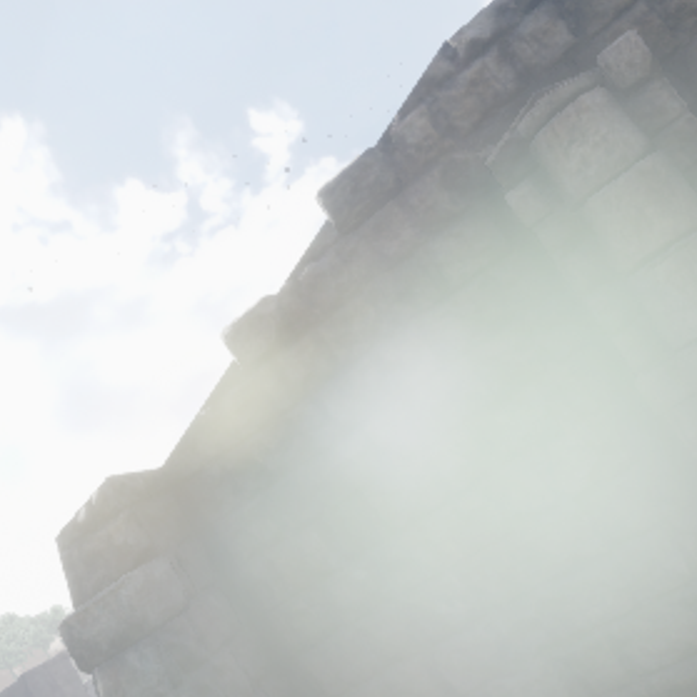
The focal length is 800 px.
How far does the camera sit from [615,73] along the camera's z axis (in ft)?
19.3

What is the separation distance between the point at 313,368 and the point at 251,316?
0.73 metres

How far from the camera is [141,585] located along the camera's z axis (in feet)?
20.2

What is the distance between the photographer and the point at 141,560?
6445 millimetres

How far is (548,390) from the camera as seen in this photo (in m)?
6.37

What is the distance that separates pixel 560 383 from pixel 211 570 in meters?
3.51

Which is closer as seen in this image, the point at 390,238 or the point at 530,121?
the point at 530,121

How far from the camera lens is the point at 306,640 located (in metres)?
7.07

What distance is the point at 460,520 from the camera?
6.60 meters

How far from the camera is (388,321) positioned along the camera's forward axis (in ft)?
22.3

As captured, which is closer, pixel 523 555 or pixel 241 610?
pixel 523 555

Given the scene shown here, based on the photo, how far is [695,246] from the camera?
5480mm

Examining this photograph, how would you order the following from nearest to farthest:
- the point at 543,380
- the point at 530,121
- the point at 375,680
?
1. the point at 530,121
2. the point at 543,380
3. the point at 375,680

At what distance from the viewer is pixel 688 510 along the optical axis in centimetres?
605

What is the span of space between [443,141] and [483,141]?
12.7 inches

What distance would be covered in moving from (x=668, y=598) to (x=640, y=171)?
317 cm

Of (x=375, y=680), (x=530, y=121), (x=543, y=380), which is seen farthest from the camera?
(x=375, y=680)

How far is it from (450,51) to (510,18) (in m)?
0.50

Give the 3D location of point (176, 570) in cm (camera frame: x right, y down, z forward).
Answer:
(-151, 195, 675)

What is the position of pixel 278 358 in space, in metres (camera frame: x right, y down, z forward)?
(-0.64, 0.11, 7.12)

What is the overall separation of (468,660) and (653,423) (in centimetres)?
246

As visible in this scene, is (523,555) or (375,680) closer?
(523,555)

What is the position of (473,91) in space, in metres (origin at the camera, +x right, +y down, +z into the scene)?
(0.97, -2.01, 6.55)
